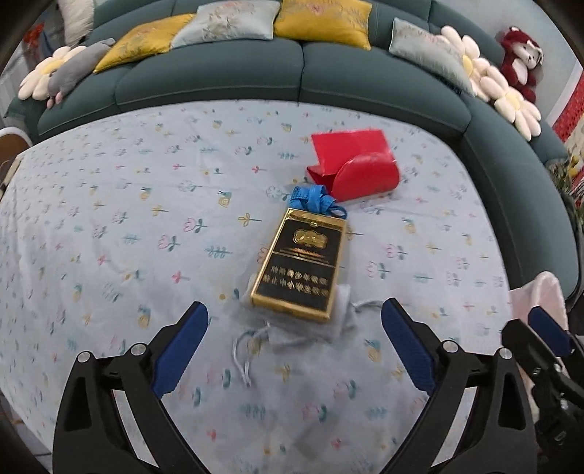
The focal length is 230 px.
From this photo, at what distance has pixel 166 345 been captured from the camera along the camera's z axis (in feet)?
0.232

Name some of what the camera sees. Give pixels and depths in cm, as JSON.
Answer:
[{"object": "red paper box", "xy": [356, 167], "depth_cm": 20.0}, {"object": "tabletop", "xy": [108, 255], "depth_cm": 16.9}, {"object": "small grey pouch", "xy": [314, 327], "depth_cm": 14.6}]

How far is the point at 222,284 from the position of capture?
0.174 meters

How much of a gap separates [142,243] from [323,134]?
0.671ft

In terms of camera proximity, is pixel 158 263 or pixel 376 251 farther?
pixel 376 251

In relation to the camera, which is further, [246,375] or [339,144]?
[339,144]

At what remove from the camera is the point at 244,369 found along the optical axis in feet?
0.474

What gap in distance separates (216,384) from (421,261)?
0.709 ft

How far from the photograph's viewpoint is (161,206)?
201mm

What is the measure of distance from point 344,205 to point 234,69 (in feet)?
2.058

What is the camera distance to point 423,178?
257mm

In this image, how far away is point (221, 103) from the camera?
0.296 m

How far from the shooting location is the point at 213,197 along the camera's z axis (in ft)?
0.695

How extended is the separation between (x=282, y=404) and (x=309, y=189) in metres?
0.182

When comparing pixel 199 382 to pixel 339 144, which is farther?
pixel 339 144

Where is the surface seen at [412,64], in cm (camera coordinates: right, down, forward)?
(50.2, -72.0, 62.8)

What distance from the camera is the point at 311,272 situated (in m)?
0.156

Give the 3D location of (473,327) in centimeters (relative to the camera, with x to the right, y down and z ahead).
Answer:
(19.5, 9.8, 16.9)
